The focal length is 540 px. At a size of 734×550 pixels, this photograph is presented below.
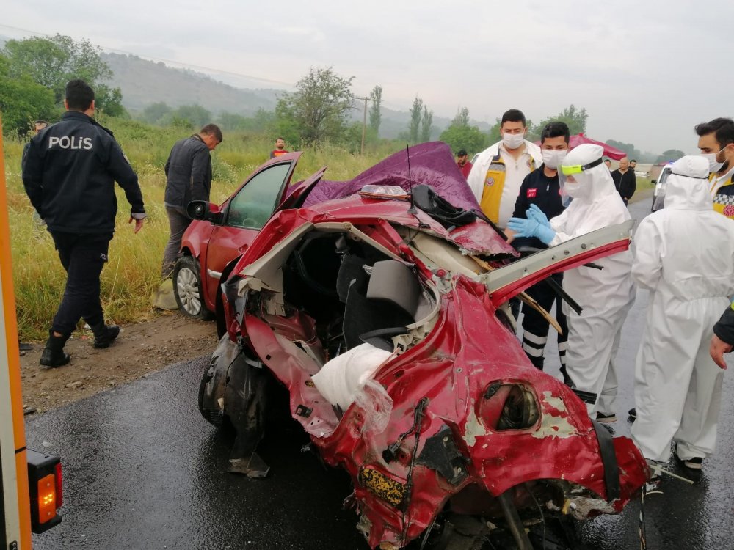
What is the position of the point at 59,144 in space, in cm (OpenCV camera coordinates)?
(-244, -103, 430)

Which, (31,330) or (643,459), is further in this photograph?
(31,330)

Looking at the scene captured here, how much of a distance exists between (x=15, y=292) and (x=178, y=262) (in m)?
1.54

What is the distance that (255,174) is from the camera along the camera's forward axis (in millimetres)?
4797

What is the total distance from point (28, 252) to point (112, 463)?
3.94 metres

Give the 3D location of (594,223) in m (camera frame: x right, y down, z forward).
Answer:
(1.51, -0.34, 3.61)

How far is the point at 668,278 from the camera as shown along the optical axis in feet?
10.6

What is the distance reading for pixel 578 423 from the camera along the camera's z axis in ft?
6.51

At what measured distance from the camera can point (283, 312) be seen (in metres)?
3.51

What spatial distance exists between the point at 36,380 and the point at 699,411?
4713 mm

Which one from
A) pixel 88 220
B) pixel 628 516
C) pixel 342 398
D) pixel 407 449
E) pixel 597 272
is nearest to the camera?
pixel 407 449

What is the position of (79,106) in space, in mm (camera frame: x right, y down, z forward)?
(-2356, -1381, 4457)

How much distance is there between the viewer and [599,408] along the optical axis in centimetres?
404

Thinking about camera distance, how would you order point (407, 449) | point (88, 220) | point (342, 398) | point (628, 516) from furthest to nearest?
point (88, 220) → point (628, 516) → point (342, 398) → point (407, 449)

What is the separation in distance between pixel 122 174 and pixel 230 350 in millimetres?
2083

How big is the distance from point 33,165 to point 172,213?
2322 millimetres

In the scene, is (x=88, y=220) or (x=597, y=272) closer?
(x=597, y=272)

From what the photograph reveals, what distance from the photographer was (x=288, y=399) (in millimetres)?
3518

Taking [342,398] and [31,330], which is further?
[31,330]

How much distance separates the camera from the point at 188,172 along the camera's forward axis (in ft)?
21.5

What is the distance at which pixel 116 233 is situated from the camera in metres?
7.41

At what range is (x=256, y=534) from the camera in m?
2.67

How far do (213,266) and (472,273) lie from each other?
293cm
